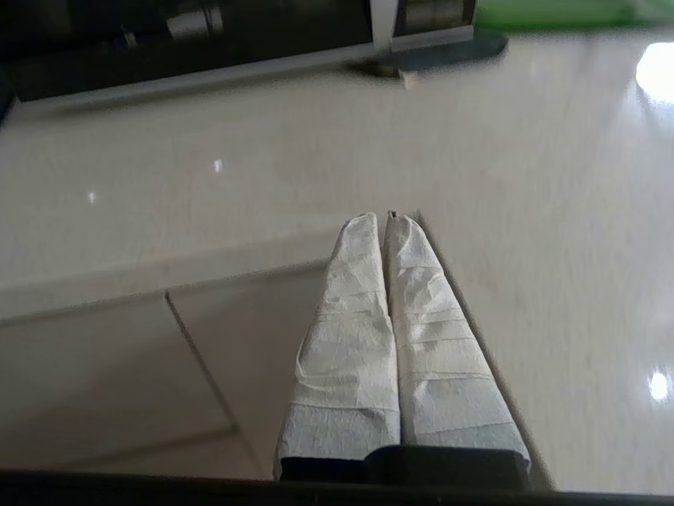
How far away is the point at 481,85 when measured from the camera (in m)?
0.481

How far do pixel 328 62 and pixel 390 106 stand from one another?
0.093m

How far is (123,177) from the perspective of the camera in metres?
0.410

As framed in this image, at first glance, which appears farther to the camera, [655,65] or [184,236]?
[655,65]

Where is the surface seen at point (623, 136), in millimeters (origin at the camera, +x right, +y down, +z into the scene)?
(266, -108, 418)

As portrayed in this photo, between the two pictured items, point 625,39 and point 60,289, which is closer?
point 60,289

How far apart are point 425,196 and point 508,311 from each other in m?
0.119

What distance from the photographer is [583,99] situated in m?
0.458

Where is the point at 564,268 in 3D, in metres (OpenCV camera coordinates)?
(0.163, 0.011, 0.324)

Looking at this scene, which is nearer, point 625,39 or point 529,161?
point 529,161

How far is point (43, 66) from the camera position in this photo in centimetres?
41.8

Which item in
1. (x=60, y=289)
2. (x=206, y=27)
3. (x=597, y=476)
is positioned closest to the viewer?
(x=597, y=476)

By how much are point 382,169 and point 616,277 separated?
0.654ft

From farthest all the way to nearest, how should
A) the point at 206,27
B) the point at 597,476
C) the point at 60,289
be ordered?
the point at 206,27, the point at 60,289, the point at 597,476

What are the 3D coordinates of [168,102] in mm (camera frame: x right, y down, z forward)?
(-185, -164, 489)

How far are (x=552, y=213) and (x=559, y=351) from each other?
0.410 ft

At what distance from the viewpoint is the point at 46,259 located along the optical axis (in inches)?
13.58

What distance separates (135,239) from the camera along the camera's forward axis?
13.93 inches

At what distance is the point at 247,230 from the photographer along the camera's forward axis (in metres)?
0.353

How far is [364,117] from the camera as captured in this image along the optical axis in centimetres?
45.3

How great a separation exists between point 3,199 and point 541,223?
1.516 ft

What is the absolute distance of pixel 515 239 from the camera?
34.1 cm

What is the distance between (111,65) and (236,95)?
12.4cm
